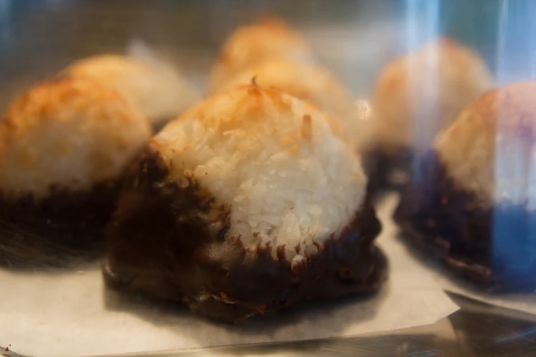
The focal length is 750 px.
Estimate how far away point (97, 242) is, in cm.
18.8
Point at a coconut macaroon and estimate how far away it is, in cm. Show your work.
Location: (246, 210)
Edges: (110, 224), (365, 197)
Span in pixels = sqrt((365 - 110)^2 + (224 - 197)^2) = 256 px
True span: about 5.7 cm
Depth = focal length * true span / span in pixels = 750 * 5.7 / 256 = 16.7 cm
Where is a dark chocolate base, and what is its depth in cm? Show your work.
Location: (220, 264)
Edges: (109, 233), (383, 280)
Span in pixels = sqrt((383 - 109)^2 + (280 - 233)^2) = 278 px
True span: about 6.2 cm
Depth = focal length * true span / span in pixels = 750 * 6.2 / 278 = 16.7 cm
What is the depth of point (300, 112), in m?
0.174
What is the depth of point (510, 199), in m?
0.177
